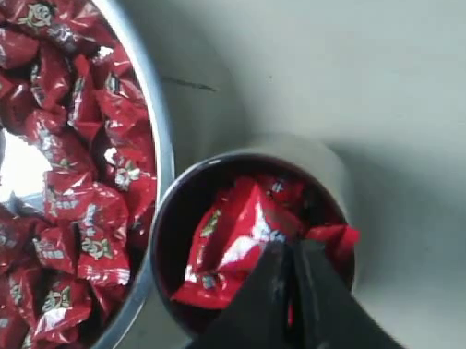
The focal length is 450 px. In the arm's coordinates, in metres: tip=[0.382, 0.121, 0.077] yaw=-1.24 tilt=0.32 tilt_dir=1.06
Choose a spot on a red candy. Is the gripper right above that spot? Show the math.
Red candy: at (66, 307)
Going straight down, the gripper lands at: (318, 222)
Error right in the picture ≈ -0.119 m
Error up in the picture ≈ -0.053 m
Picture right, in the arm's axes = (cos(yaw), sin(yaw)) = (cos(-1.24), sin(-1.24)) = (0.325, -0.946)
Picture up, in the arm's axes = (-sin(yaw), cos(yaw)) = (0.946, 0.325)
Move = error right × picture right + error up × picture up = -0.119 × (0.325, -0.946) + (-0.053) × (0.946, 0.325) = (-0.089, 0.095) m
New position = tip + move = (0.382, 0.121) + (-0.089, 0.095) = (0.293, 0.216) m
Distance to move = √((-0.089)² + 0.095²) = 0.130 m
Lined up (within 0.02 m)? 0.130 ≥ 0.02, so no
